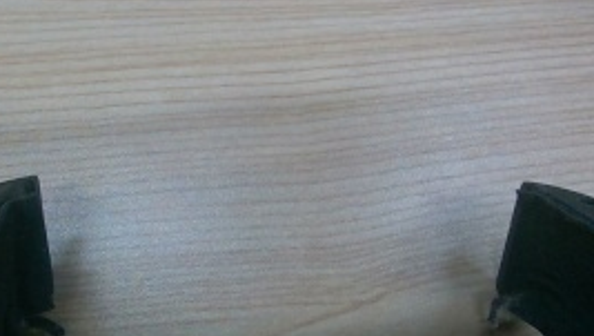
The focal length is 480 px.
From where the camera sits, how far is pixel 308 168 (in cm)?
11.4

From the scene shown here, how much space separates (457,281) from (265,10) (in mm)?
83

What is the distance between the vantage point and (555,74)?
0.136 meters

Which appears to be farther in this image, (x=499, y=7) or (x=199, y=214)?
(x=499, y=7)

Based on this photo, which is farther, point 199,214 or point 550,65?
point 550,65

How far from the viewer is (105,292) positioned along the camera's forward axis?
95 mm

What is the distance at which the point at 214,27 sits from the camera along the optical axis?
0.128 metres

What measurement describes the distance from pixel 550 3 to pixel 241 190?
0.343 feet

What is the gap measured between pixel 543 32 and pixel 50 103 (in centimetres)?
13.2

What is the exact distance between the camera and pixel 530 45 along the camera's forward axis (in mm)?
139

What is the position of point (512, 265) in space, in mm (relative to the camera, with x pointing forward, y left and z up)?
(90, -37, -17)

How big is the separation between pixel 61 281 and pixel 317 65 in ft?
0.264

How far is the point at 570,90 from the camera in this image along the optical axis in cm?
13.4

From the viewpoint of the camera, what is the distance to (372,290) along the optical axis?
104 millimetres

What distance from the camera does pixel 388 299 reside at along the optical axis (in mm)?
103

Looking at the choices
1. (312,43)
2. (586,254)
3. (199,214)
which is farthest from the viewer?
(312,43)

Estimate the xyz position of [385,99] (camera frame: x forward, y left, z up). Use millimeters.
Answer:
(126, -22, 17)

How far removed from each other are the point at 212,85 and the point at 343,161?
3.7 centimetres

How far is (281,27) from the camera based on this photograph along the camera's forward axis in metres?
0.131

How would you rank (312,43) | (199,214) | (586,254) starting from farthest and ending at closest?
1. (312,43)
2. (199,214)
3. (586,254)

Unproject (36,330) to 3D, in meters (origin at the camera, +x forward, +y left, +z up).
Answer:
(0.089, 0.052, -0.033)

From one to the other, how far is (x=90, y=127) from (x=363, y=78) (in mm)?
69

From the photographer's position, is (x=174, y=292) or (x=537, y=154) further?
(x=537, y=154)
